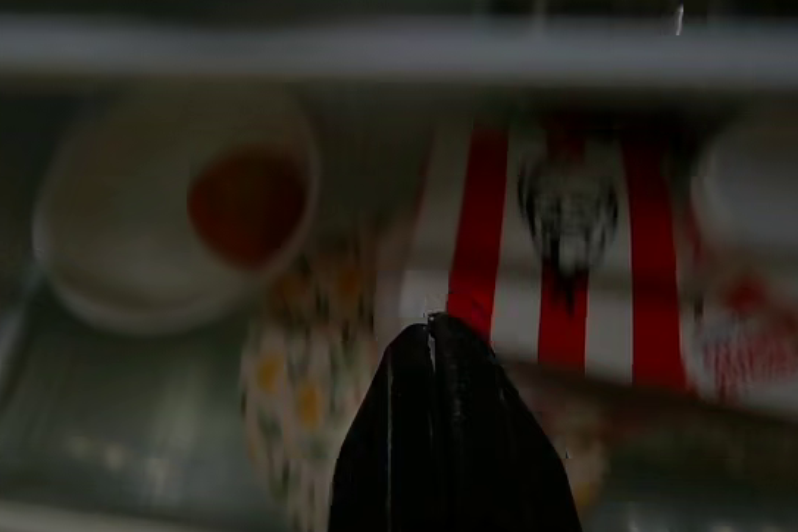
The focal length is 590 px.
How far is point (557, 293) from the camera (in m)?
0.167
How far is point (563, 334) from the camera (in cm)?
16.2
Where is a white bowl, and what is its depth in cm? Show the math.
Position in the image: (121, 253)
Endpoints: (51, 282), (307, 124)
Span in the image = √((307 - 51)² + (282 - 124)²) = 301 px
True span ≈ 13.1 cm
Distance = focal length · true span / span in the image = 590 · 13.1 / 301 = 25.7 cm
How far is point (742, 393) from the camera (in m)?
0.153
